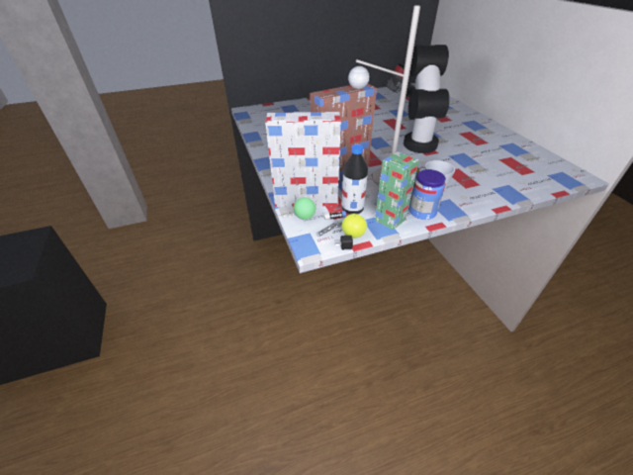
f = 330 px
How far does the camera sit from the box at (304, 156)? ~942 millimeters.
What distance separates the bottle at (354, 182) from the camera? ~949 millimeters.
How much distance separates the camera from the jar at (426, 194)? ~940 millimeters.
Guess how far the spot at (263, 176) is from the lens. ~1194 millimeters.
